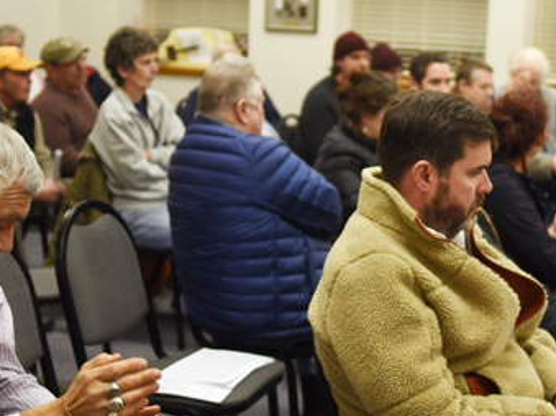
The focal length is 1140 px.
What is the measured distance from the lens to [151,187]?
191 inches

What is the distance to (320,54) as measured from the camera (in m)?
7.84

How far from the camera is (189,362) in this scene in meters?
2.96

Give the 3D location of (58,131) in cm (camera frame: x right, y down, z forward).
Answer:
(-109, -38, 587)

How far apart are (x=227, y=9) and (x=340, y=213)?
531cm

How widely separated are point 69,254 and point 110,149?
1.86m

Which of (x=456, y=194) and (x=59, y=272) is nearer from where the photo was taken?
(x=456, y=194)

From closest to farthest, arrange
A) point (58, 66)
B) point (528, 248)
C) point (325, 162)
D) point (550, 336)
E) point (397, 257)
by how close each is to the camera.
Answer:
point (397, 257) < point (550, 336) < point (528, 248) < point (325, 162) < point (58, 66)

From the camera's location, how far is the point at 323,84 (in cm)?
561

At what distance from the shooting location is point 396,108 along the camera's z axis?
2.21 meters

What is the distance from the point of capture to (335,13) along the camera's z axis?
7790mm

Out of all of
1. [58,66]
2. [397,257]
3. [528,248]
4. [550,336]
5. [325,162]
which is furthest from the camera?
[58,66]

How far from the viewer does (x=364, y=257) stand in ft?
6.55

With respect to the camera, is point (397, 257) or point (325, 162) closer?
point (397, 257)

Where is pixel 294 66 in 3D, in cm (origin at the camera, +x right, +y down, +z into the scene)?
(12, -98, 792)

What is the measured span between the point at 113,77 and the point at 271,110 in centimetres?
119

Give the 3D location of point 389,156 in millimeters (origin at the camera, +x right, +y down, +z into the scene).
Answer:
(217, -100, 2204)

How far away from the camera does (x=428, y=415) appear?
1922 millimetres

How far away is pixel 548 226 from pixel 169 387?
1412mm

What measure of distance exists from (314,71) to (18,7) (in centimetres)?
213

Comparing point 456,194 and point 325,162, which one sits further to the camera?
point 325,162

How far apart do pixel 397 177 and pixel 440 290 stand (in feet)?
0.86

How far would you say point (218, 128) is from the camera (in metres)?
3.42
